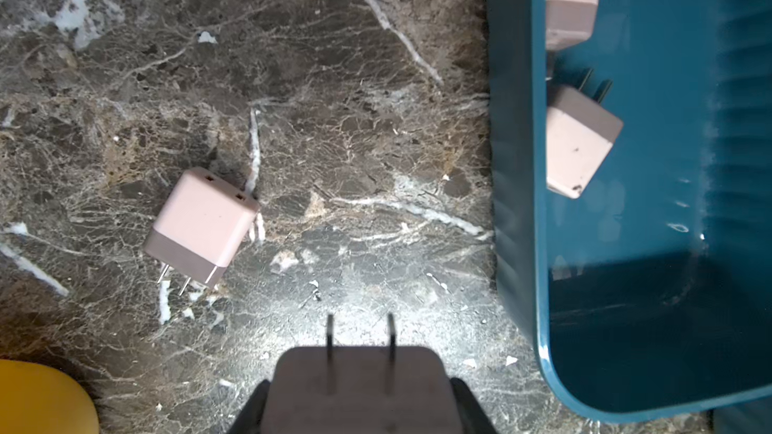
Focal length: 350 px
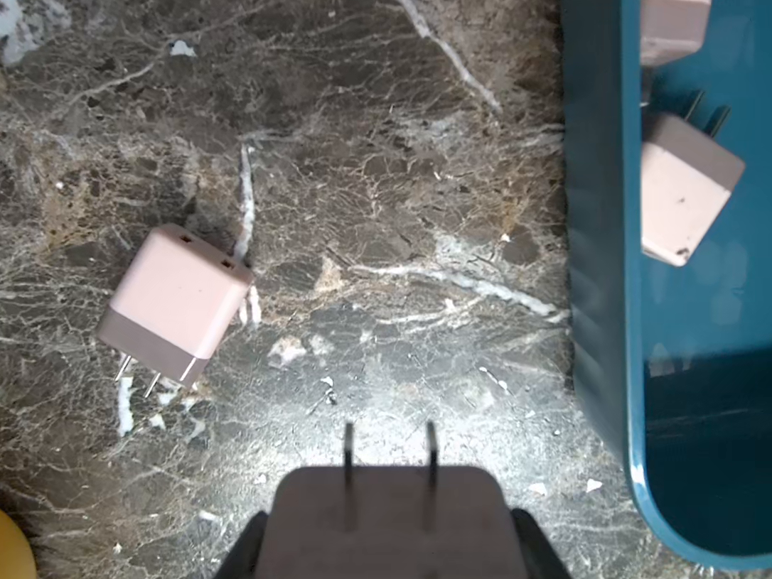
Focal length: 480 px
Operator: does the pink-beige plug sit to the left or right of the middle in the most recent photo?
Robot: Left
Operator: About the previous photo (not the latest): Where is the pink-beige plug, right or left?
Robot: Left
